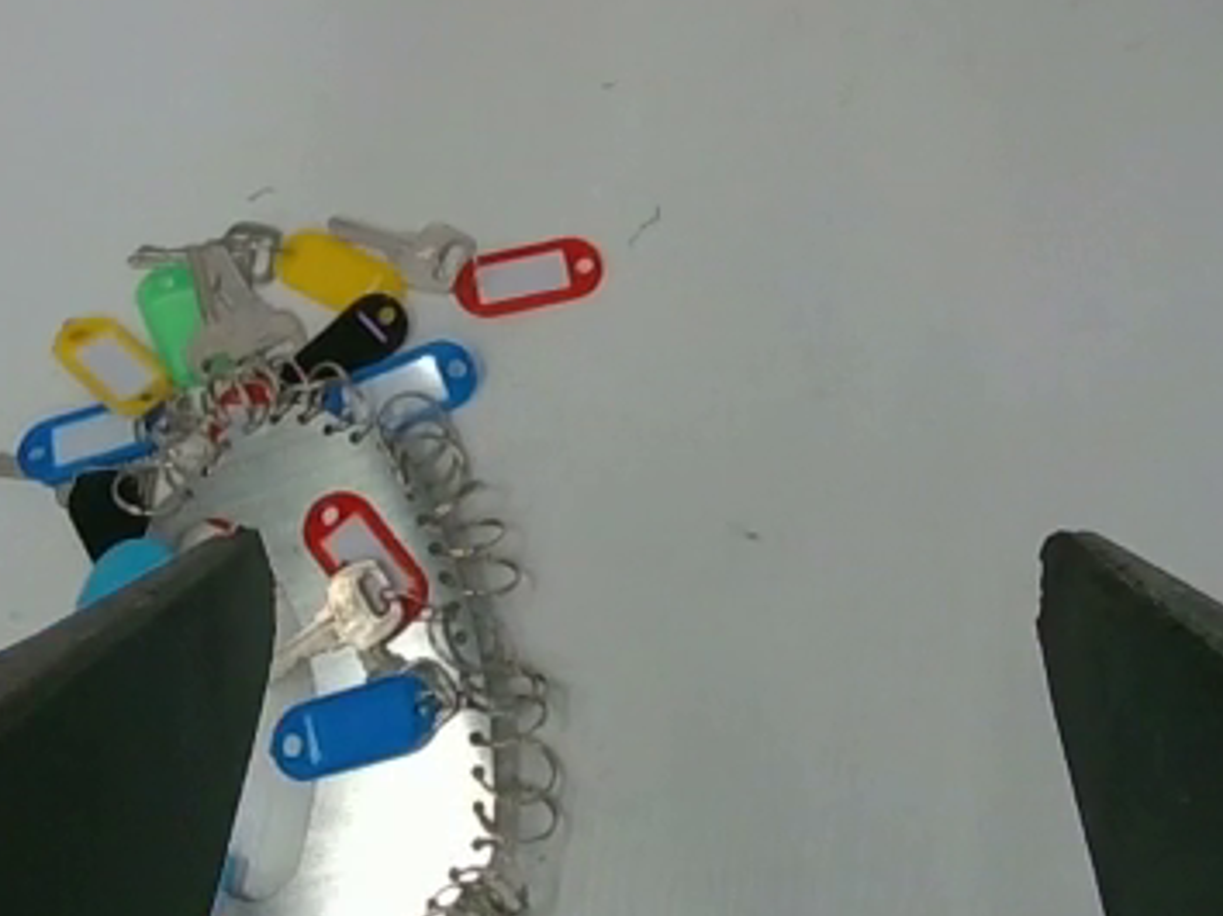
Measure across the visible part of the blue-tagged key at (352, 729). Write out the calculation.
True size ≈ 5.0 cm
Edges: (273, 756), (434, 702)
Size in the image = √((434 - 273)² + (756 - 702)²) = 170 px
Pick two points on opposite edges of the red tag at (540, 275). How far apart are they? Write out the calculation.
True size ≈ 4.8 cm
Edges: (454, 293), (600, 263)
Size in the image = √((600 - 454)² + (293 - 263)²) = 149 px
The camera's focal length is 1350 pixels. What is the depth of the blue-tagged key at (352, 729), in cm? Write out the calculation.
Depth = focal length × true size / size in the image = 1350 × 5.0 / 170 = 39.7 cm
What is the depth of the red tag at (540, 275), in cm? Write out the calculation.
Depth = focal length × true size / size in the image = 1350 × 4.8 / 149 = 43.5 cm
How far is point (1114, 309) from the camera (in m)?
0.418
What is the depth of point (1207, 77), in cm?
44.7
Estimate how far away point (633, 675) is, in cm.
38.9
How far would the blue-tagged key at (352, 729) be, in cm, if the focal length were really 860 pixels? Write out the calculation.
Depth = focal length × true size / size in the image = 860 × 5.0 / 170 = 25.3 cm
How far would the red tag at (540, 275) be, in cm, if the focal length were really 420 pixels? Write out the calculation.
Depth = focal length × true size / size in the image = 420 × 4.8 / 149 = 13.5 cm
